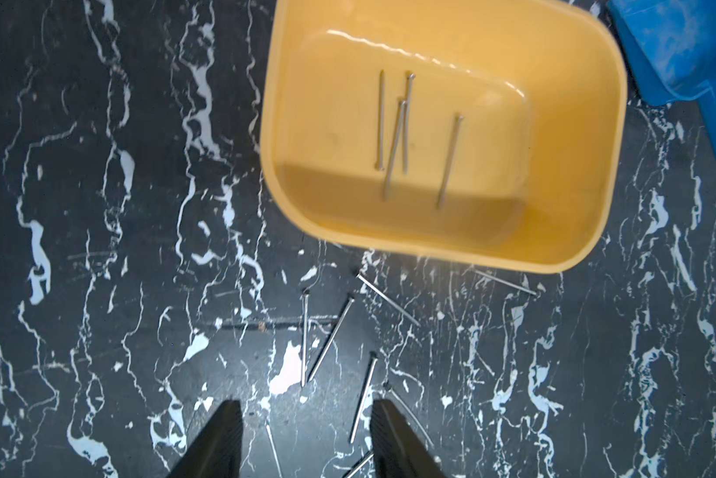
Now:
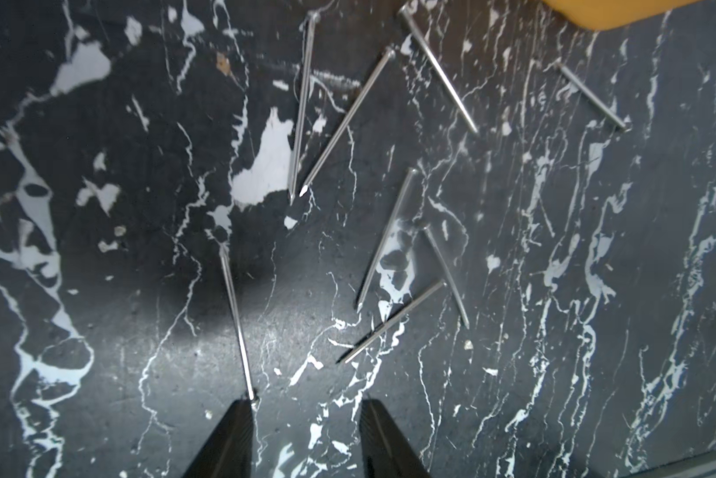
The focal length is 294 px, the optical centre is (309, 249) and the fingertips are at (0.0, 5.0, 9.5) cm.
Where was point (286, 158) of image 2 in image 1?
[298, 365]
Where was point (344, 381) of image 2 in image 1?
out of view
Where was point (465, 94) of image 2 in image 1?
[406, 303]
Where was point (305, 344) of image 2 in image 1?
[319, 470]
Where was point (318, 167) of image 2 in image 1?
[317, 366]
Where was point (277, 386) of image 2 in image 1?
out of view
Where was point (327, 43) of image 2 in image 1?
[316, 301]
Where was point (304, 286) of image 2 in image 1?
[315, 435]
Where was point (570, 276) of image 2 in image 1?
[515, 400]
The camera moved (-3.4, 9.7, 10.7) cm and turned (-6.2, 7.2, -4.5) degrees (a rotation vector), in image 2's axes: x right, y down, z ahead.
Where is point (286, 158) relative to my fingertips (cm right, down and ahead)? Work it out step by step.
Match in image 1: (298, 365)
Lens distortion: small, but non-square pixels can throw off triangulation
Depth ≈ 13.3 cm
Right of the camera ≈ -1.0 cm
Down from the camera ≈ -3.9 cm
From the fingertips = (right, down, depth) - fingertips = (-1.0, -3.9, 13.3) - (0.0, 5.0, 9.5) = (-1.0, -8.9, 3.8) cm
Would the fingertips close on that exact spot? no
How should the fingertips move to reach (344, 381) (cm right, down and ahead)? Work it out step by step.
Match in image 1: out of view, so can't triangulate
Depth ≈ 16.2 cm
Right of the camera ≈ 1.9 cm
Down from the camera ≈ 6.8 cm
From the fingertips = (right, down, depth) - fingertips = (1.9, 6.8, 16.2) - (0.0, 5.0, 9.5) = (1.9, 1.8, 6.7) cm
Would the fingertips close on that exact spot? no
